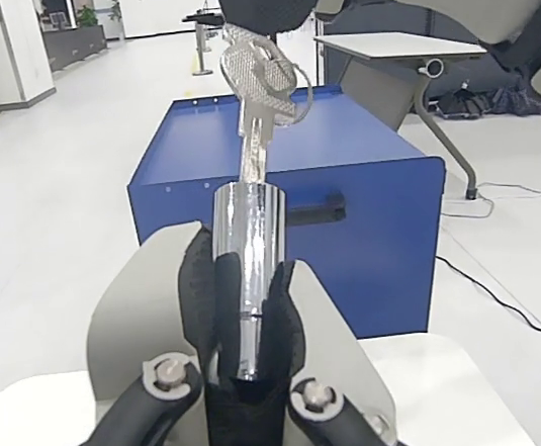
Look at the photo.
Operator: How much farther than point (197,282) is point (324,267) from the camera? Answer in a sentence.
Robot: Taking point (197,282) as the reference, point (324,267) is farther away by 54 cm.
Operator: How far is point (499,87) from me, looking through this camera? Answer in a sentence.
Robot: The camera's distance to point (499,87) comes out to 427 cm.
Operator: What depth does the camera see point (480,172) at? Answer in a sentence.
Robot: The camera depth at point (480,172) is 299 cm.
